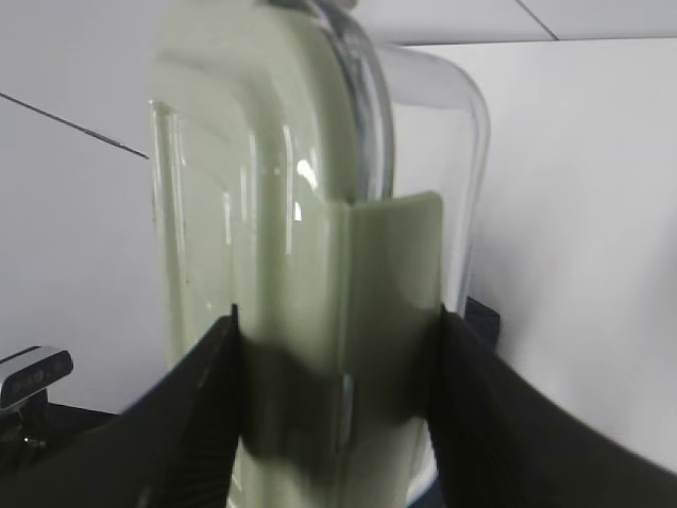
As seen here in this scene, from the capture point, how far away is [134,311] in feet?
2.762

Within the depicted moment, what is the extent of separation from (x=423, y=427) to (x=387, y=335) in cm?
3.0

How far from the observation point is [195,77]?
0.116 m

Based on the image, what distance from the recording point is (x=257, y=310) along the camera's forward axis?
0.100 metres

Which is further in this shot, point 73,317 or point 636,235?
point 73,317

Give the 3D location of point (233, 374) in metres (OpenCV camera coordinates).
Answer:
(-0.019, 0.022, 0.098)

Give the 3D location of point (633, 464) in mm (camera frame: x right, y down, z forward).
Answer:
(36, 26, 64)

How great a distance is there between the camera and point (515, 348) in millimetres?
388

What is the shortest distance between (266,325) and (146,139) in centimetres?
66.9

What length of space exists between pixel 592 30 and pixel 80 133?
1.981ft

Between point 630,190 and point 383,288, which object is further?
point 630,190

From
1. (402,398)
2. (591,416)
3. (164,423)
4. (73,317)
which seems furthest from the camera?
(73,317)

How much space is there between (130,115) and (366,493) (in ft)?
2.204

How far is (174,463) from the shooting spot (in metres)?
0.066

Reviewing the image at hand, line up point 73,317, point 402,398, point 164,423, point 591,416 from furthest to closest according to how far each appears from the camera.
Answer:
point 73,317, point 591,416, point 402,398, point 164,423

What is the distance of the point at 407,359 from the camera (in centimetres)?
10.0

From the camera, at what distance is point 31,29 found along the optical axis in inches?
23.34

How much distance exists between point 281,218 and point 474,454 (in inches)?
1.96

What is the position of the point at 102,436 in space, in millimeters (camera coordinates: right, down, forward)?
(-32, 25, 72)

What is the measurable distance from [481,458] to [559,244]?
1.118 feet

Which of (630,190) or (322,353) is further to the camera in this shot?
(630,190)

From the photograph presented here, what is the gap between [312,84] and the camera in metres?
0.082

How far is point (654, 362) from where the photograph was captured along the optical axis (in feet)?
1.008
